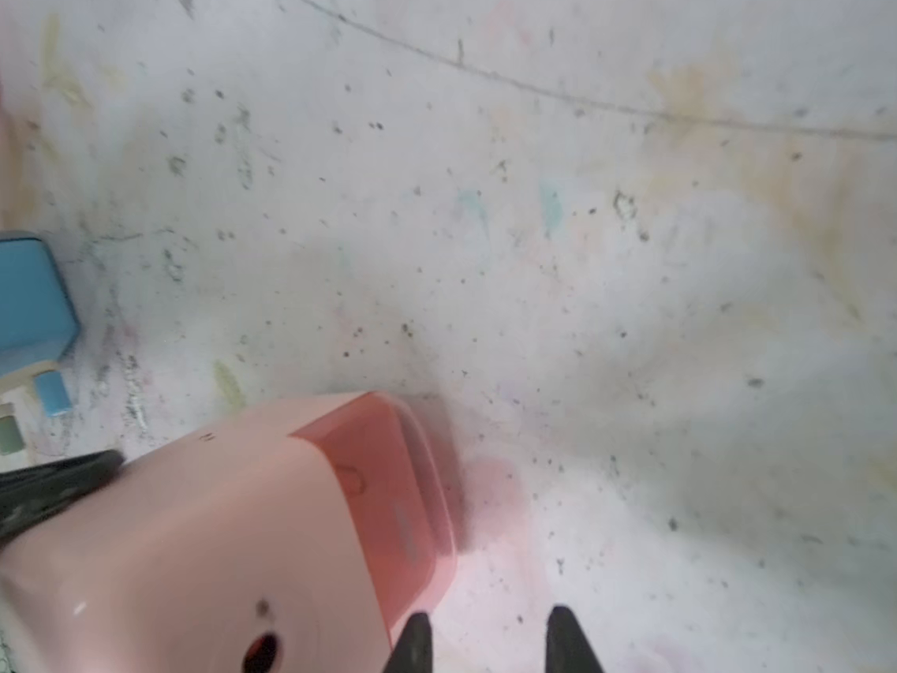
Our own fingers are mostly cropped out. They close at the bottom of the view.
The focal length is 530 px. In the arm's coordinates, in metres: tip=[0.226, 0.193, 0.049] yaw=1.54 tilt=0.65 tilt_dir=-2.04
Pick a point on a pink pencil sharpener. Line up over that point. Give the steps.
Pink pencil sharpener: at (213, 599)
Spot straight below the gripper: (576, 539)
Offset right in the image ≈ -0.037 m
Offset up in the image ≈ 0.009 m, ignoring height (the point only appears below the landing spot because of the viewpoint)
Image right, in the arm's axes = (cos(yaw), sin(yaw)) = (cos(1.54), sin(1.54)) = (0.031, 1.000)
Image up, in the arm's axes = (-sin(yaw), cos(yaw)) = (-1.000, 0.031)
Move = offset right * image right + offset up * image up = -0.037 * (0.031, 1.000) + 0.009 * (-1.000, 0.031) = (-0.010, -0.037) m
Goal = tip + move = (0.226, 0.193) + (-0.010, -0.037) = (0.216, 0.156) m
Distance to move = sqrt((-0.010)^2 + (-0.037)^2) = 0.038 m
Lined up already (within 0.02 m)? 0.038 >= 0.02, so no
